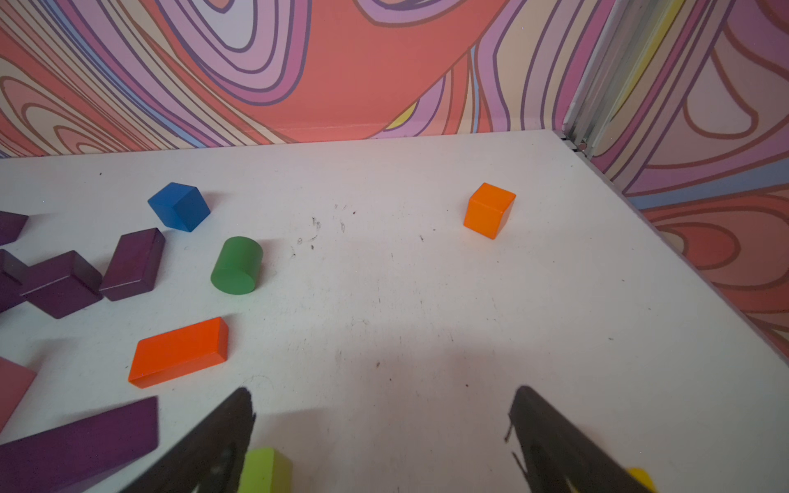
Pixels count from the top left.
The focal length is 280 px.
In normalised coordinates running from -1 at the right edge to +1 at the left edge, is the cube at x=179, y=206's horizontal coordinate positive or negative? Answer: positive
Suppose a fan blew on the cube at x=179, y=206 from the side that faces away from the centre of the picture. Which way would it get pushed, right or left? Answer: right
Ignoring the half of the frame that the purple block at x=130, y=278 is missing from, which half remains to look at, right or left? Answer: left
